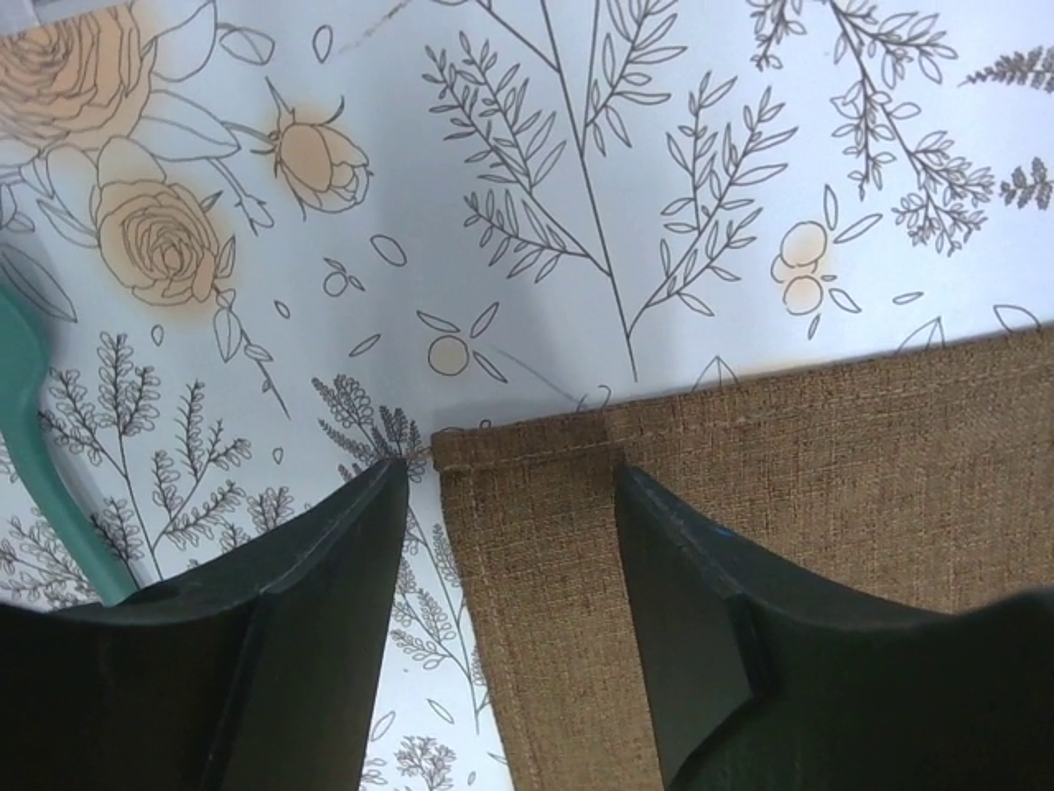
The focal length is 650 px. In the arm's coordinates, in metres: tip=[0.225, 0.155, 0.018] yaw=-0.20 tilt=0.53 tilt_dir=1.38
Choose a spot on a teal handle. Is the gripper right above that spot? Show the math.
Teal handle: at (107, 575)
Spot straight below the gripper: (508, 473)
Gap right in the image ≈ -0.102 m
Gap up in the image ≈ -0.030 m
Image right, in the arm's axes = (cos(yaw), sin(yaw)) = (cos(-0.20), sin(-0.20)) = (0.980, -0.199)
Image up, in the arm's axes = (-sin(yaw), cos(yaw)) = (0.199, 0.980)
Move = gap right × image right + gap up × image up = -0.102 × (0.980, -0.199) + (-0.030) × (0.199, 0.980) = (-0.106, -0.009) m
New position = tip + move = (0.225, 0.155) + (-0.106, -0.009) = (0.119, 0.146) m
Distance to move = √((-0.106)² + (-0.009)²) = 0.106 m
Lined up (within 0.02 m)? 0.106 ≥ 0.02, so no
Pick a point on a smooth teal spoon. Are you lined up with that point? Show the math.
Smooth teal spoon: at (78, 534)
Spot straight below the gripper: (508, 473)
Gap right in the image ≈ -0.105 m
Gap up in the image ≈ -0.016 m
Image right, in the arm's axes = (cos(yaw), sin(yaw)) = (cos(-0.20), sin(-0.20)) = (0.980, -0.199)
Image up, in the arm's axes = (-sin(yaw), cos(yaw)) = (0.199, 0.980)
Move = gap right × image right + gap up × image up = -0.105 × (0.980, -0.199) + (-0.016) × (0.199, 0.980) = (-0.106, 0.005) m
New position = tip + move = (0.225, 0.155) + (-0.106, 0.005) = (0.119, 0.160) m
Distance to move = √((-0.106)² + 0.005²) = 0.106 m
Lined up (within 0.02 m)? 0.106 ≥ 0.02, so no
